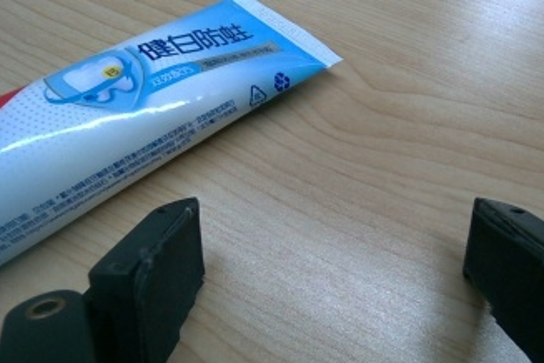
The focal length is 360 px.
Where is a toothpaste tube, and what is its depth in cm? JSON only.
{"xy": [54, 145], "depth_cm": 9.4}
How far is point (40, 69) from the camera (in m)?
0.147
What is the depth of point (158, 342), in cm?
6.6
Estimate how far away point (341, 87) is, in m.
0.140
